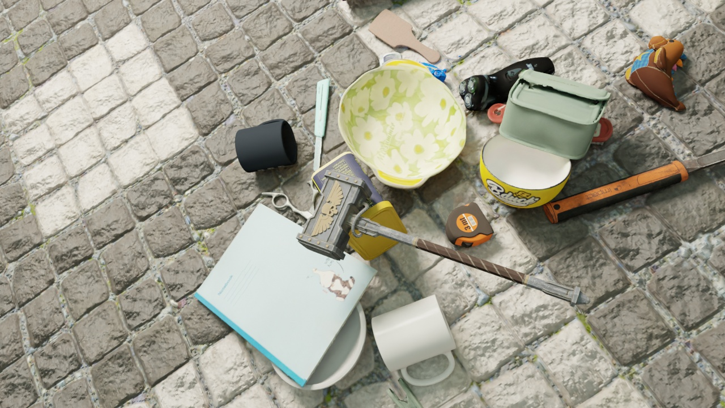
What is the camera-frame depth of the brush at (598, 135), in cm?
75.5
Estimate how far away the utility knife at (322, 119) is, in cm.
85.7
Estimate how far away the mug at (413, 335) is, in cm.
68.7
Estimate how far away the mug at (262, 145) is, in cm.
84.4
